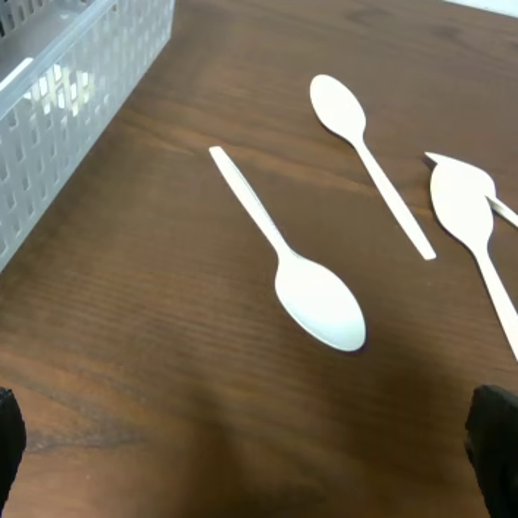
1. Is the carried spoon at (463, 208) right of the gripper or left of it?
right
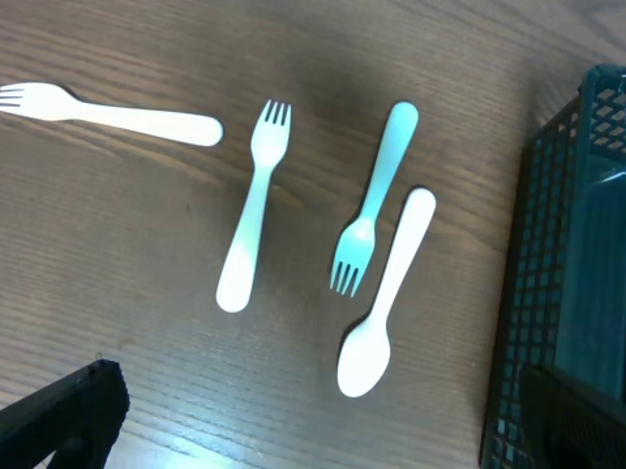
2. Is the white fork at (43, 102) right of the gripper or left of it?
left
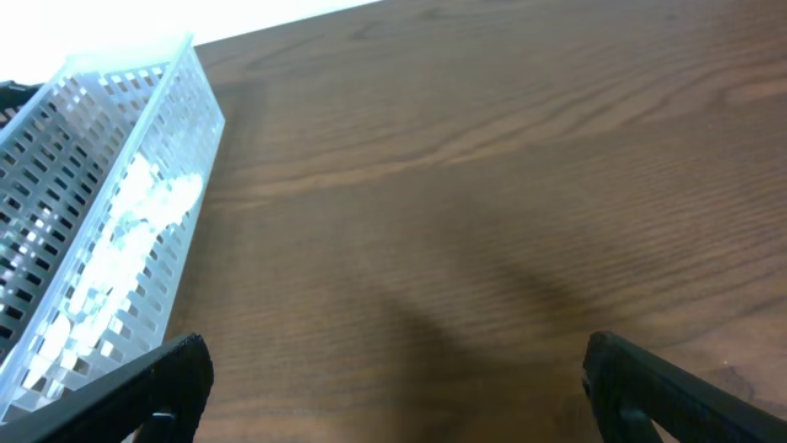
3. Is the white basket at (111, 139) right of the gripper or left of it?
left
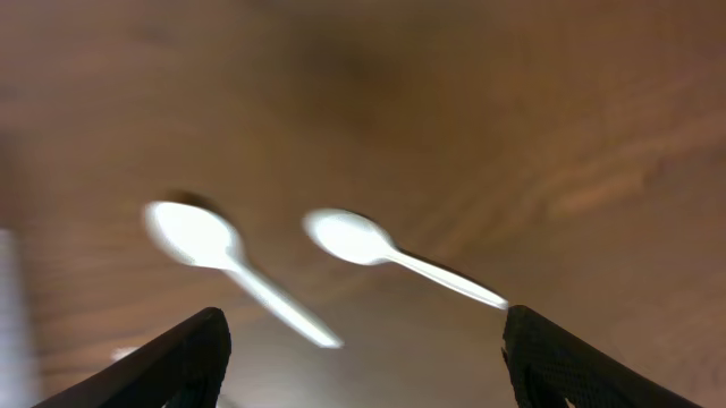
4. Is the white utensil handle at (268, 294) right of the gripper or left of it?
left
